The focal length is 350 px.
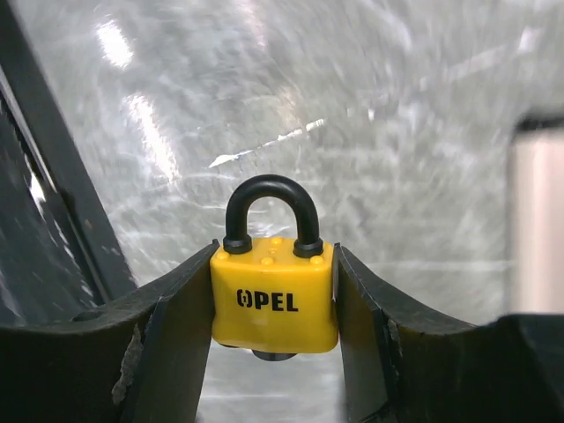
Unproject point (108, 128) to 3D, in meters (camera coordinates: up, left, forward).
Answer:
(0.071, 0.157, 0.301)

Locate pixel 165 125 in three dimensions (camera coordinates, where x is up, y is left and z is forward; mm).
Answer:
(74, 108, 304)

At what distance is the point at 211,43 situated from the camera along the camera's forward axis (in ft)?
0.985

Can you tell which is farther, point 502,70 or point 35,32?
point 502,70

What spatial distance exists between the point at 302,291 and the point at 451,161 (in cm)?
26.4

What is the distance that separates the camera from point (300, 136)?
0.312 metres

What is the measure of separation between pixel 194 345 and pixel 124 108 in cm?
25.7

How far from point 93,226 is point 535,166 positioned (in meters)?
0.397

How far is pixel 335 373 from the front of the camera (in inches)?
13.12

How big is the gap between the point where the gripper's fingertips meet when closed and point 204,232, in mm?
179

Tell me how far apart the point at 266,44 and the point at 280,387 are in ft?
1.040

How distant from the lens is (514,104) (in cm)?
32.2

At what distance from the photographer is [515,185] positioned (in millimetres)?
321

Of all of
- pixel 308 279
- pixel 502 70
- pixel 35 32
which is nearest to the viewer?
pixel 308 279

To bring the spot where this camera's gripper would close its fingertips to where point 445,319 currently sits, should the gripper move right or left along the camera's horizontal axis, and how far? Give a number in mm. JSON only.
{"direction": "right", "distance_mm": 39}

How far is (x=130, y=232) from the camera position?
0.309 meters

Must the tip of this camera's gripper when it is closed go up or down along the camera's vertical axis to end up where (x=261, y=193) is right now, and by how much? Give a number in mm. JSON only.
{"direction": "up", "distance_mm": 24}

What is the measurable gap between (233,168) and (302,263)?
0.207 metres

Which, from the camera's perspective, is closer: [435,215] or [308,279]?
[308,279]

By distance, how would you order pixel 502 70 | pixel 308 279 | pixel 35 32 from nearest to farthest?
pixel 308 279 → pixel 35 32 → pixel 502 70

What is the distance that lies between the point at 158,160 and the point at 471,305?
1.068 ft

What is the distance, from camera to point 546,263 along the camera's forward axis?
311 mm

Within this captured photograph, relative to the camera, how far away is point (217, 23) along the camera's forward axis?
29.9 cm

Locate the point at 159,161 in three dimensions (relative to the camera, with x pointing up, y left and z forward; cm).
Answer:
(4.2, 11.3, 30.6)

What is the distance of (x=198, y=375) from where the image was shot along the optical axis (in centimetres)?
11.5

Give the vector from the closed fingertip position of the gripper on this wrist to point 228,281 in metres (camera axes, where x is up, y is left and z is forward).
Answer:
(-0.006, 0.015, -0.029)

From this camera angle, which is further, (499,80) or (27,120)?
(499,80)
